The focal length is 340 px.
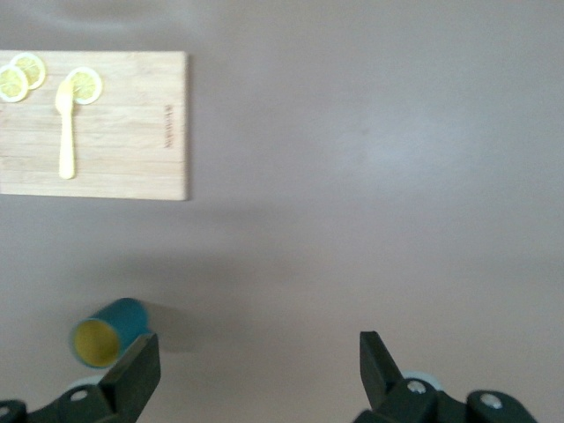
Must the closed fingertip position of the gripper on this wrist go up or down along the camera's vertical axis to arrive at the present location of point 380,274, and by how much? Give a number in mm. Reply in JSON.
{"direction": "down", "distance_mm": 43}

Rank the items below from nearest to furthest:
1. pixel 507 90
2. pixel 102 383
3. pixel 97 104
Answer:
pixel 102 383
pixel 507 90
pixel 97 104

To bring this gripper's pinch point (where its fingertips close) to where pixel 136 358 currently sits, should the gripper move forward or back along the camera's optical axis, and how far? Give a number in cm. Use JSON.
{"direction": "back", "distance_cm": 3.7}

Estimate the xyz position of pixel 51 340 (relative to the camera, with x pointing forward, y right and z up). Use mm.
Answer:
(623, -429, -236)

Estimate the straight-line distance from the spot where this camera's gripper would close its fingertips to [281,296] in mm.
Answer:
427

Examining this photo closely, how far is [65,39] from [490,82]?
0.69 metres

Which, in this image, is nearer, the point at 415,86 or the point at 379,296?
the point at 415,86

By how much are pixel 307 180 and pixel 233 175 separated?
0.403 feet

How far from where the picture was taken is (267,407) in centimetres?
60.6

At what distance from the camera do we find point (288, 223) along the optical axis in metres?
0.57

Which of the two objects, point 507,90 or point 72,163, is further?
point 72,163

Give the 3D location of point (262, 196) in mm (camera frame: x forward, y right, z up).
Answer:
(568, -37, 28)

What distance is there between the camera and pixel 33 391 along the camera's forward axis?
63.5 cm

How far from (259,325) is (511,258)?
0.43 meters

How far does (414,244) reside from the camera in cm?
55.5

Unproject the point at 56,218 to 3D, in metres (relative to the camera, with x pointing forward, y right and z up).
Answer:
(0.598, -0.402, -0.011)

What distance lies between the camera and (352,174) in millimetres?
552

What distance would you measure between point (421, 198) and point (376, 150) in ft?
0.35

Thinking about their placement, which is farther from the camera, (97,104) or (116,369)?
(97,104)

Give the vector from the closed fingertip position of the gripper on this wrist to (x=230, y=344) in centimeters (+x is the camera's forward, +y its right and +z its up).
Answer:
(43.5, -8.4, -17.2)

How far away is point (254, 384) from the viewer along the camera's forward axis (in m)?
0.60

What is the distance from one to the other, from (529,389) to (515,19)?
589 mm

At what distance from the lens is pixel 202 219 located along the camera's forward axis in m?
0.58

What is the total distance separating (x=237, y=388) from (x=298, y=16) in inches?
25.03

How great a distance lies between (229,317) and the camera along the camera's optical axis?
1.950 ft

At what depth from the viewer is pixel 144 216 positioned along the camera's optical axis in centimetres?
58.7

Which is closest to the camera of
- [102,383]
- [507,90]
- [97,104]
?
[102,383]
